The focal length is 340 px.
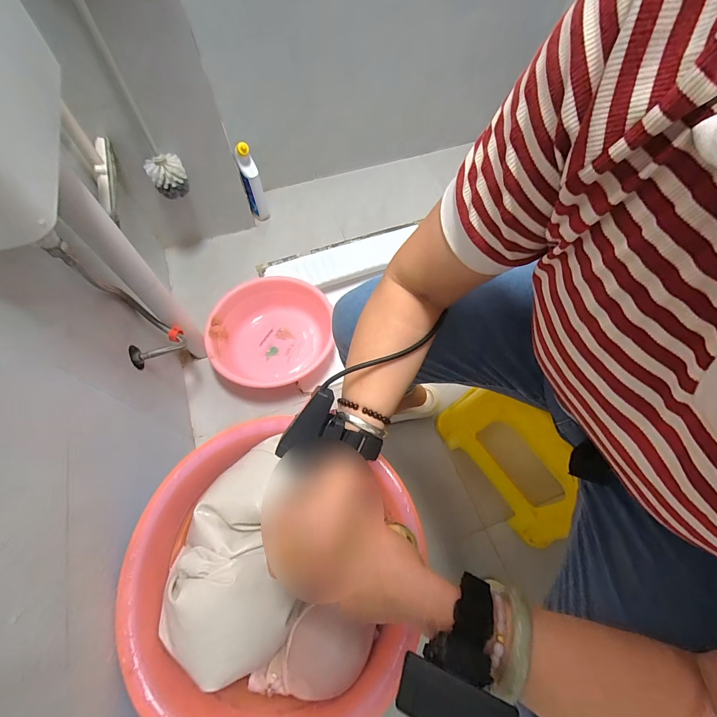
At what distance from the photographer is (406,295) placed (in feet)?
1.010

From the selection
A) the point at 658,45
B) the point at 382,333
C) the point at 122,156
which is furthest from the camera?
the point at 122,156

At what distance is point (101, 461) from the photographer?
18.84 inches

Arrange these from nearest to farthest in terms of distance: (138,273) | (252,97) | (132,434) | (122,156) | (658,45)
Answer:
(658,45) → (132,434) → (138,273) → (122,156) → (252,97)

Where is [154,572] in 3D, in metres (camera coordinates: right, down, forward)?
(-0.249, 0.260, 0.415)

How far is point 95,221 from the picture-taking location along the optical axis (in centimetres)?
53.1

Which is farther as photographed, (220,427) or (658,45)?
(220,427)

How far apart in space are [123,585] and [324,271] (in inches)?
33.85

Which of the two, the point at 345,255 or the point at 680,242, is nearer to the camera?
the point at 680,242

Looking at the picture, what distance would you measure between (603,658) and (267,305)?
838mm

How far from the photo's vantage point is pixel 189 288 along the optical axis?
972 millimetres

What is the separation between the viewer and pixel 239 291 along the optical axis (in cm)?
84.8

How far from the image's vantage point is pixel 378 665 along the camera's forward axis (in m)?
0.381

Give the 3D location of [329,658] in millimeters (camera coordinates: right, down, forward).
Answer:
(-33, 343, 389)

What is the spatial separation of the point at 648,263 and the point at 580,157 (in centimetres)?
6.2

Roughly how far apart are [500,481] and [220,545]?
499mm

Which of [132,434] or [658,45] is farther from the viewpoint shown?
[132,434]

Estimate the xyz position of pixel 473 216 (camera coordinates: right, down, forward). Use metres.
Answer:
(0.077, -0.096, 0.230)

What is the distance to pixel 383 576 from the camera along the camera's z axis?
10.74 inches

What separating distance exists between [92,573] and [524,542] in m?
0.705

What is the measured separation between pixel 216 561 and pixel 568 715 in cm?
35.0

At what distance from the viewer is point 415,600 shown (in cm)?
25.8

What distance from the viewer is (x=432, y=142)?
120.5cm
